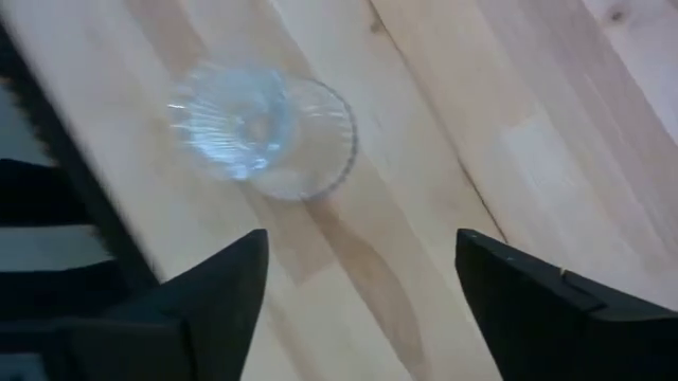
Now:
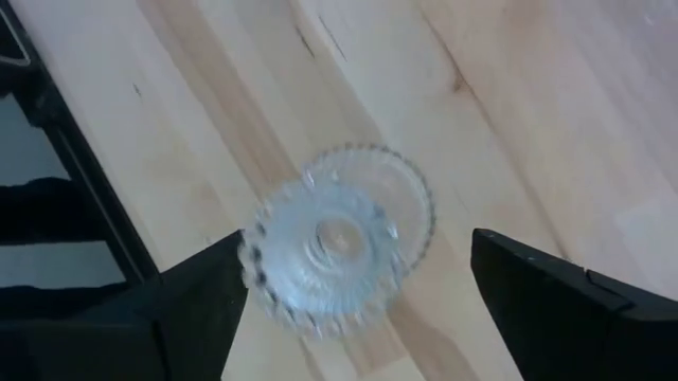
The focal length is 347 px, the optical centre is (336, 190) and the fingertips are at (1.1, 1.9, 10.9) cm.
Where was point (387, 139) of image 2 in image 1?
[316, 72]
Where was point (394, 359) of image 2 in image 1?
[325, 264]
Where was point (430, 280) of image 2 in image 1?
[357, 198]
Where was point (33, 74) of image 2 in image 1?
out of view
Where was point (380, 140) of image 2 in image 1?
[310, 73]
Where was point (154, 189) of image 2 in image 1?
[113, 128]
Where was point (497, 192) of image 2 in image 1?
[407, 115]
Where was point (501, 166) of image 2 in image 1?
[411, 93]
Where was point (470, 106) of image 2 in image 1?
[386, 44]
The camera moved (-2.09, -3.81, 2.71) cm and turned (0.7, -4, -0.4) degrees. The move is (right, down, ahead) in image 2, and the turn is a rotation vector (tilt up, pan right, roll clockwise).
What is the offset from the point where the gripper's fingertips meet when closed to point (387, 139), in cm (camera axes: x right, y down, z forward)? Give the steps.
Match in image 1: (316, 72)
Lens distortion: small
Corrected for the turn = (316, 72) rotated by (-0.7, 4, 0.4) degrees = (341, 77)
Parallax in y = 77 − 139 = -62 px
Pixels from centre = 77 − 190 = -113 px
Depth = (focal length × move down − pixels from centre × move ahead) / parallax = (347 × (-3.81) − (-113) × 2.71) / (-62) = (-1322.07 − (-306.23)) / (-62) = -1015.84 / (-62) = 16.4 cm
Right of the camera = (x − centre x) × depth / focal length = (387 − 336) × 16.4 / 347 = 2.4 cm
Down from the camera = (y − centre y) × depth / focal length = (139 − 190) × 16.4 / 347 = -2.4 cm
From the fingertips = (right, down, depth) − fingertips = (2.4, -2.4, 16.4) − (1.1, 1.9, 10.9) = (1.3, -4.3, 5.5) cm
Between the fingers? no
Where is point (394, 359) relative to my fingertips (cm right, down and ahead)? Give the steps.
Match in image 1: (325, 264)
Lens distortion: small
Corrected for the turn = (325, 264) rotated by (-0.7, 4, 0.4) degrees = (349, 268)
Parallax in y = 268 − 359 = -91 px
Pixels from centre = 268 − 190 = 78 px
Depth = (focal length × move down − pixels from centre × move ahead) / parallax = (347 × (-3.81) − 78 × 2.71) / (-91) = (-1322.07 − 211.38) / (-91) = -1533.45 / (-91) = 16.9 cm
Right of the camera = (x − centre x) × depth / focal length = (394 − 336) × 16.9 / 347 = 2.8 cm
Down from the camera = (y − centre y) × depth / focal length = (359 − 190) × 16.9 / 347 = 8.2 cm
From the fingertips = (right, down, depth) − fingertips = (2.8, 8.2, 16.9) − (1.1, 1.9, 10.9) = (1.7, 6.3, 6.0) cm
Between the fingers? no
